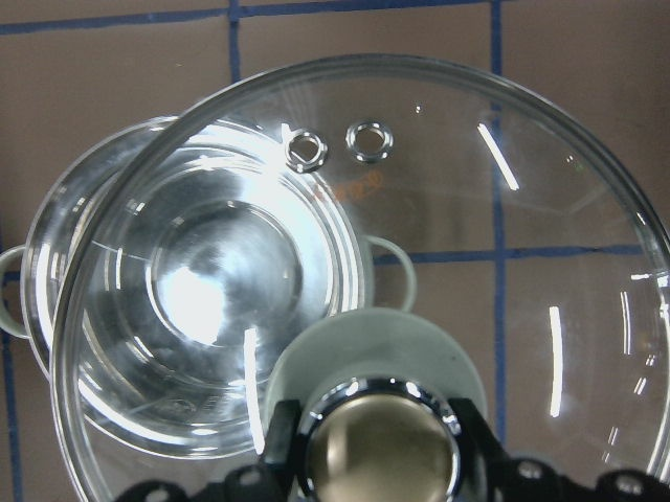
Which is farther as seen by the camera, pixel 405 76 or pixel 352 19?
pixel 352 19

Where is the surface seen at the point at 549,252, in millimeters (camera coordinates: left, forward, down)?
(-195, 453, 5)

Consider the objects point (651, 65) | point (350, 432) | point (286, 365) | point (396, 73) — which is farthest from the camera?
point (651, 65)

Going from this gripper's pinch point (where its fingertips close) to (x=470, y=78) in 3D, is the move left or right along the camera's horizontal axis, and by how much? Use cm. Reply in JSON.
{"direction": "right", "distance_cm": 3.7}

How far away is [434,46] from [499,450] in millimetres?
405

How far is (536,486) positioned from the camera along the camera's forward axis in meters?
0.103

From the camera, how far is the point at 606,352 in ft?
1.503

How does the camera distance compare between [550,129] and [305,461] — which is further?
[550,129]

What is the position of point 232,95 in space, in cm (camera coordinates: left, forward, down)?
(4.0, 17.9, -5.6)

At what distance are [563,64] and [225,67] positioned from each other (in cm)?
31.3

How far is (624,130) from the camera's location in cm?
44.5

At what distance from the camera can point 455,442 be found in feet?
0.425

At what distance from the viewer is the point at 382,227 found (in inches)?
17.79

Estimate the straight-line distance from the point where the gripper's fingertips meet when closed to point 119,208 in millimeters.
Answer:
122

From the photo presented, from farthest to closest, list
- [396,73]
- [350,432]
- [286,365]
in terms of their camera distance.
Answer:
[396,73]
[286,365]
[350,432]

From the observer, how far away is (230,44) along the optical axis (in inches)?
17.80

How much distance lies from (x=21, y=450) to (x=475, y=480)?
525 mm

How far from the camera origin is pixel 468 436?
0.436 ft

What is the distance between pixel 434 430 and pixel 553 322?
14.74 inches

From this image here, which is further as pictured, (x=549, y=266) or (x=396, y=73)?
(x=549, y=266)

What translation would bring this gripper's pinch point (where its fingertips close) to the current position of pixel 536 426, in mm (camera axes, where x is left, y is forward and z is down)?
(-177, 306, 112)

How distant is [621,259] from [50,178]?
1.796 ft

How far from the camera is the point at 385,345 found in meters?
0.152

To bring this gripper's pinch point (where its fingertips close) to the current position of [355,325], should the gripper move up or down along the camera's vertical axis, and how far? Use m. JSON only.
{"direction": "up", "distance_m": 0.035}

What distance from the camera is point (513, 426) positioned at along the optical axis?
466mm

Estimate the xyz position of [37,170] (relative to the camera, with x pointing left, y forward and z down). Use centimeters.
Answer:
(29.3, 46.5, -7.4)

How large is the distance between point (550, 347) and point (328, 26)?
1.205 feet
